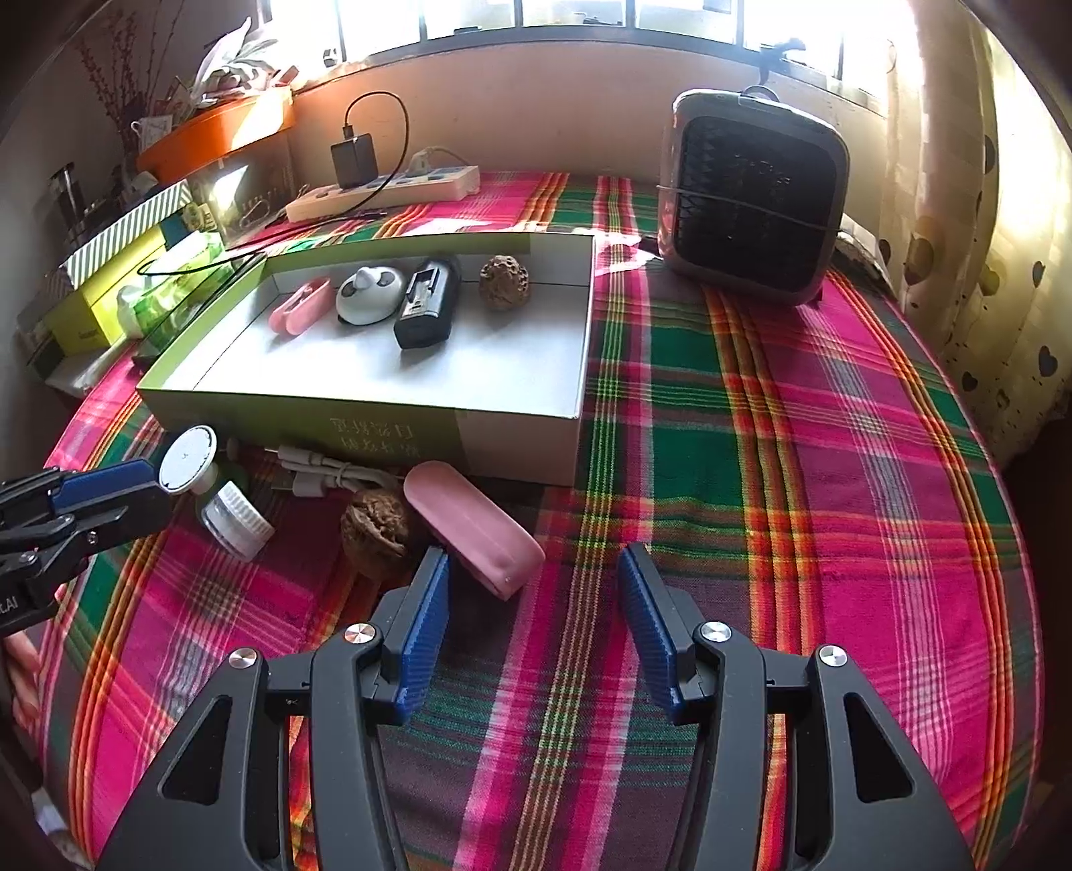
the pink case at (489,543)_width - 1.8 centimeters
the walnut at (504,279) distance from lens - 19.8 centimeters
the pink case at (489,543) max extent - 4.8 centimeters
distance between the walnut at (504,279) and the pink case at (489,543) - 14.2 centimeters
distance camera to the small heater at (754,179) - 17.0 centimeters
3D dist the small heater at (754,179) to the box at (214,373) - 34.6 centimeters
